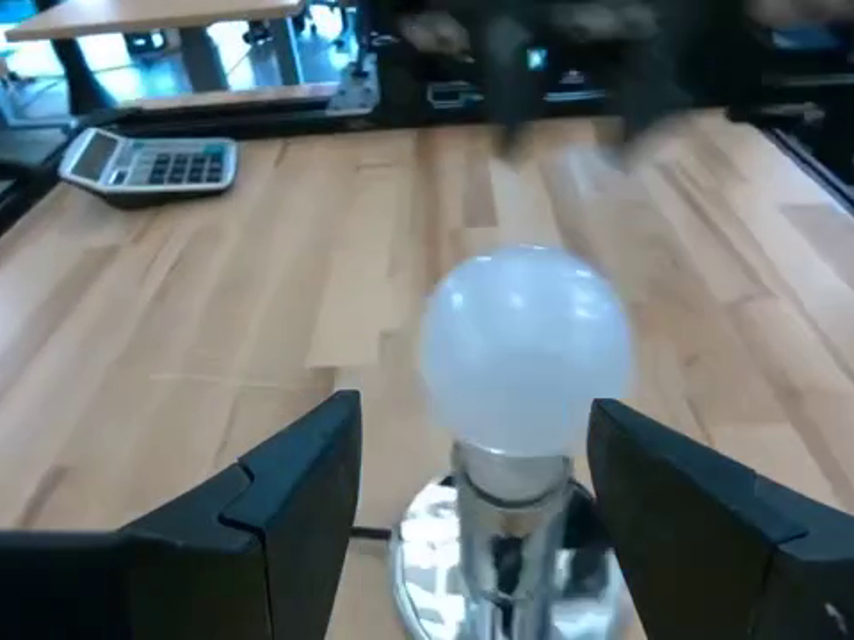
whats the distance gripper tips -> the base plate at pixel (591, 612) Around 6.1 in to the base plate at pixel (591, 612).
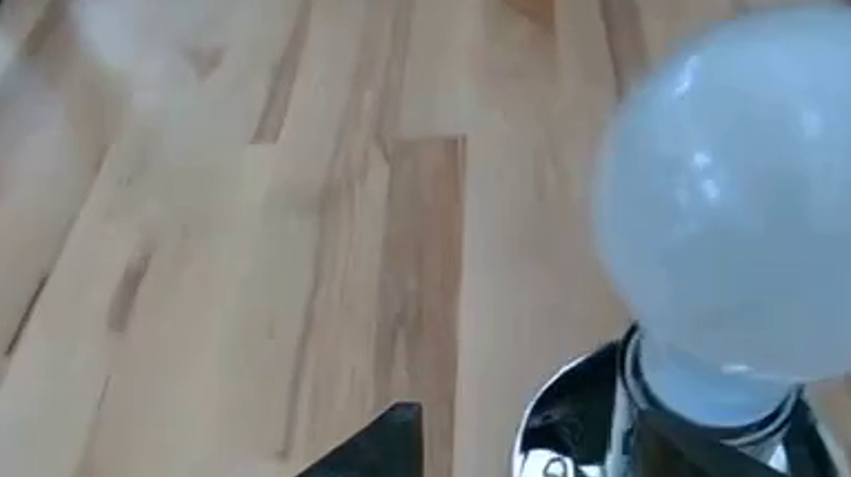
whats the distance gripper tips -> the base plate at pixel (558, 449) Around 4.8 in to the base plate at pixel (558, 449).
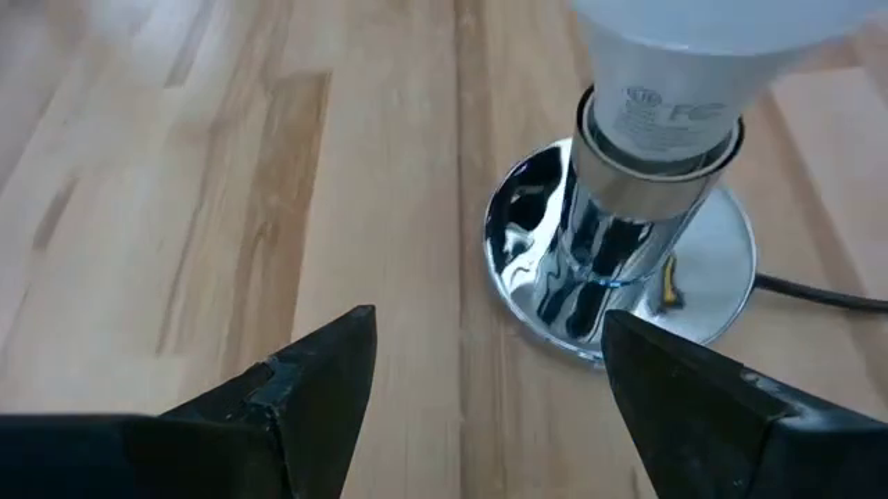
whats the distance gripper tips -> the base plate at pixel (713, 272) Around 4.4 in to the base plate at pixel (713, 272).
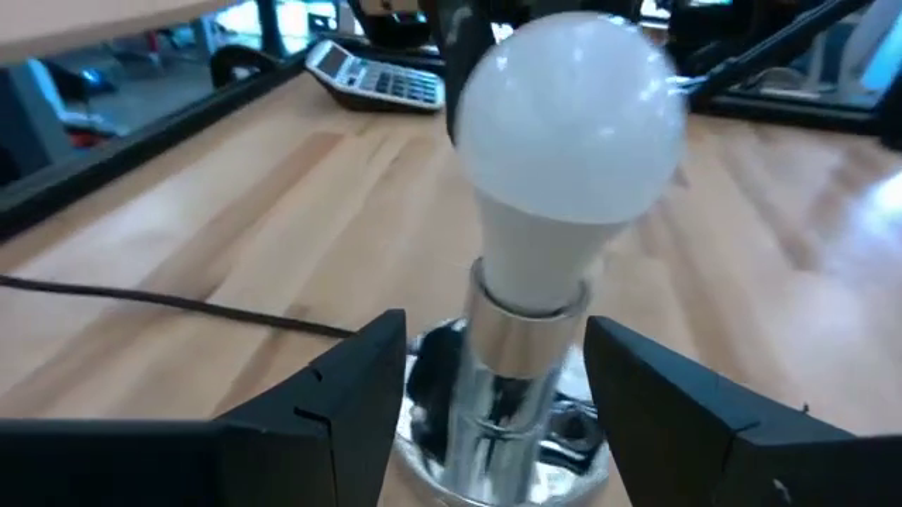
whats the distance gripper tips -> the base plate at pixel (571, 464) Around 3.9 in to the base plate at pixel (571, 464).
